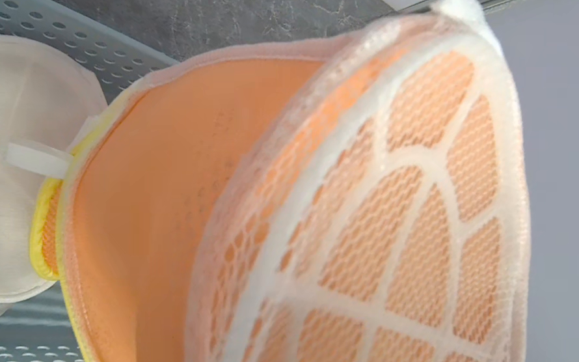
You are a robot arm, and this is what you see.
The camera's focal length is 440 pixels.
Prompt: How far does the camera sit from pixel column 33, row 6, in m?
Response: 0.238 m.

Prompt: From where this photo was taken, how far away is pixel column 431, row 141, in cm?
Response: Roughly 13.1 cm.

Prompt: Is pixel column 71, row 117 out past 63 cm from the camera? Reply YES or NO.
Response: NO

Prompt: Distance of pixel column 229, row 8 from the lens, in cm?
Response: The camera is 47.4 cm from pixel column 229, row 8.

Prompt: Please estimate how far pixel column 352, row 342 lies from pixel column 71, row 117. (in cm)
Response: About 23.9 cm apart.

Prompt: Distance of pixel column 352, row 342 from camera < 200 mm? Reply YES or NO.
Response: YES

